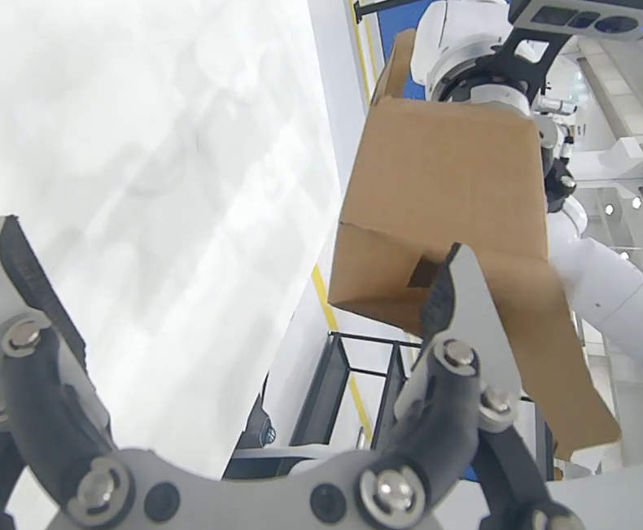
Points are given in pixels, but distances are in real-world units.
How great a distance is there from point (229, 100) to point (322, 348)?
6.886 ft

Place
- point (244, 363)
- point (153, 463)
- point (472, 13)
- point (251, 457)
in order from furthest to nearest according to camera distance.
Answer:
point (251, 457) → point (244, 363) → point (472, 13) → point (153, 463)

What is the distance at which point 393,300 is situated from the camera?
216 mm

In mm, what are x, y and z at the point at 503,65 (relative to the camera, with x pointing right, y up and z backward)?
(125, 136, -275)

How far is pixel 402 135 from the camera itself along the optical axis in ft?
0.615

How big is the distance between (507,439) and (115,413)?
10.39 inches

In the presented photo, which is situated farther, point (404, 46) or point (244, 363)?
point (244, 363)

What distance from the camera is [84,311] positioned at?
0.761ft

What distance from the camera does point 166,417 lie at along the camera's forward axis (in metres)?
0.319

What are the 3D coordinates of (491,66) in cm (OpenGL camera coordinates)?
(11.8, 13.7, -27.7)

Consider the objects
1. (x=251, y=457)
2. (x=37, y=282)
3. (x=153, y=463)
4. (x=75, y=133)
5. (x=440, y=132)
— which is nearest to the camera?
(x=153, y=463)

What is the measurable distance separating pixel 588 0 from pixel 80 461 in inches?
9.85

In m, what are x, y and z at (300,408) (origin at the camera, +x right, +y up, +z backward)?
(-0.113, -0.754, -2.135)

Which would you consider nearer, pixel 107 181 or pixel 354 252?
pixel 354 252

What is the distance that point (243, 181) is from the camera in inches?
16.01

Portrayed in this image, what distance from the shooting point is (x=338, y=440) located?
2.652 metres

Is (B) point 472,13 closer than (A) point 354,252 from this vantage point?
No

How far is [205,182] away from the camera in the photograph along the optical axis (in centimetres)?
34.5

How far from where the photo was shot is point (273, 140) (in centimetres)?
46.8

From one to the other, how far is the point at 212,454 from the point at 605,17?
0.443 metres

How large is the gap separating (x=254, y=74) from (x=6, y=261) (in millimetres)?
393

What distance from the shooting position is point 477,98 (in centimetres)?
26.4

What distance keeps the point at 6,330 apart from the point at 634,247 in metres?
6.476
